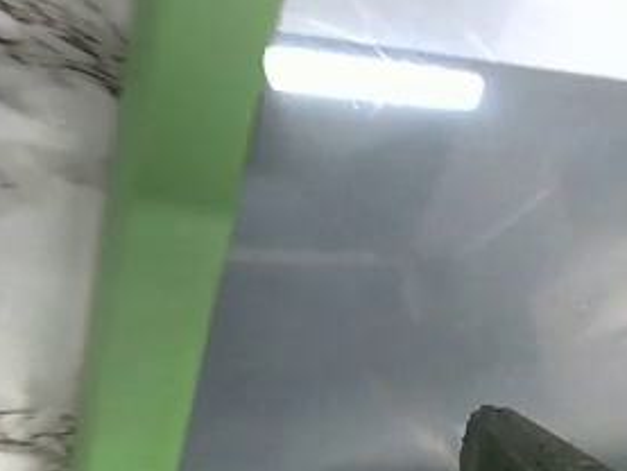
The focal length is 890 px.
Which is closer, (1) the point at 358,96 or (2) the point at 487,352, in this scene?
(1) the point at 358,96

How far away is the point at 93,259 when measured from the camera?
187 mm

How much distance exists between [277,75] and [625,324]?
5.44 inches

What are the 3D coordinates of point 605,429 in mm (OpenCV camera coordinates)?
(92, 61, 282)

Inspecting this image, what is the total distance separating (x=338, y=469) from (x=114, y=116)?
124mm

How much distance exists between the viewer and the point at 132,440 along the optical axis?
0.194 m

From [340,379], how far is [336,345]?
0.012m

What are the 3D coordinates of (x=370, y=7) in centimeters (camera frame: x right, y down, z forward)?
(1.1, -4.5, 18.2)

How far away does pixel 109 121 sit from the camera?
0.569 ft

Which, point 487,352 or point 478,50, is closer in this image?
point 478,50

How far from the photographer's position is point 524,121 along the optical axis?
0.688 feet

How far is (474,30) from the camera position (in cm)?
19.4

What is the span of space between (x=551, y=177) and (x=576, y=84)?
0.023 metres

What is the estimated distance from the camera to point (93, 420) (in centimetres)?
19.0

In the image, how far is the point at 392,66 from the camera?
190 mm

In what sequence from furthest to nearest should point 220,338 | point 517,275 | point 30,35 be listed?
point 517,275
point 220,338
point 30,35

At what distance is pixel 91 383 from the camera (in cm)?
19.0

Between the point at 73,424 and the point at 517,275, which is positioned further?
the point at 517,275

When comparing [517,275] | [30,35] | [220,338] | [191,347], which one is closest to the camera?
[30,35]

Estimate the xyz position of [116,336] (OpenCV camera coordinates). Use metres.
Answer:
(-0.041, 0.021, 0.179)

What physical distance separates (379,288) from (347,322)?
0.038 feet

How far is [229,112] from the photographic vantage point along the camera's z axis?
167 mm

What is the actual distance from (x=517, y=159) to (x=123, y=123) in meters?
0.095
